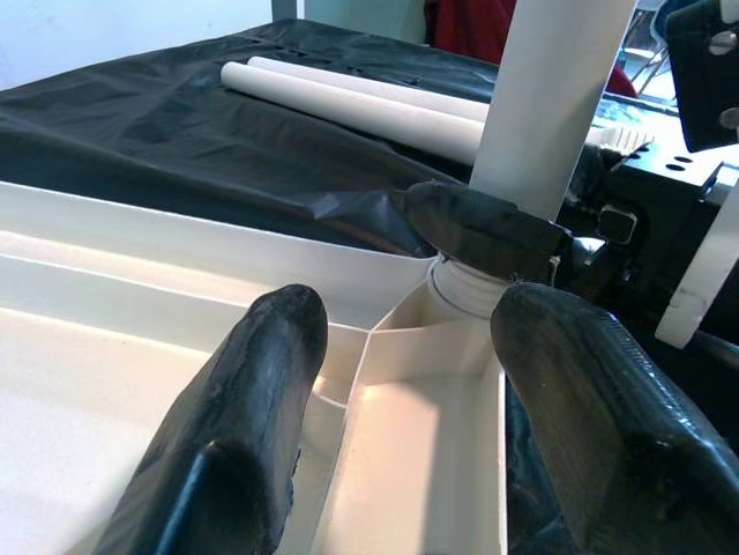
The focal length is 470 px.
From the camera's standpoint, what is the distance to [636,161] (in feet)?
0.443

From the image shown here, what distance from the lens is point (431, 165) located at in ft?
1.289

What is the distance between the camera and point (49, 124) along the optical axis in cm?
40.5

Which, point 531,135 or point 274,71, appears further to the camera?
point 274,71

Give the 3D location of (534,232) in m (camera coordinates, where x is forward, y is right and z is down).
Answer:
(0.142, 0.049, -0.014)

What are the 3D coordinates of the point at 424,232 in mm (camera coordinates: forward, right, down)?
(162, 17, -16)

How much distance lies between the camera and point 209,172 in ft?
1.213

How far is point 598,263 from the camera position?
0.464ft

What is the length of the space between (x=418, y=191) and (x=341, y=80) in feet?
1.197

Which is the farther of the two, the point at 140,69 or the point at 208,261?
the point at 140,69

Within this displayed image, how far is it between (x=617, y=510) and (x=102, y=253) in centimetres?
26.4

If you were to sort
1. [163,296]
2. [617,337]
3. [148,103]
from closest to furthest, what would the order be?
[617,337]
[163,296]
[148,103]

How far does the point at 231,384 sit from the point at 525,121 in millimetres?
117

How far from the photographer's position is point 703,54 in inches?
4.59

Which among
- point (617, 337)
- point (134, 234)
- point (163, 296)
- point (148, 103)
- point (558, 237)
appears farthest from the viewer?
point (148, 103)

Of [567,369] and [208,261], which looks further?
[208,261]

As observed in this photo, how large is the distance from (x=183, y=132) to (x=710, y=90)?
40.6 cm

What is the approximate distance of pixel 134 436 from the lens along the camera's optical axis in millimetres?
164

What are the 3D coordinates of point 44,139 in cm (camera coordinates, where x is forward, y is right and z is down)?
(37.7, -27.0, -11.5)

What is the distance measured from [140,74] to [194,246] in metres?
0.403

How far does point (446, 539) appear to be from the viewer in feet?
0.483

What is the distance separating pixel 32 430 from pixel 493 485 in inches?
6.33

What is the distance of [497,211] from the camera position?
148 mm
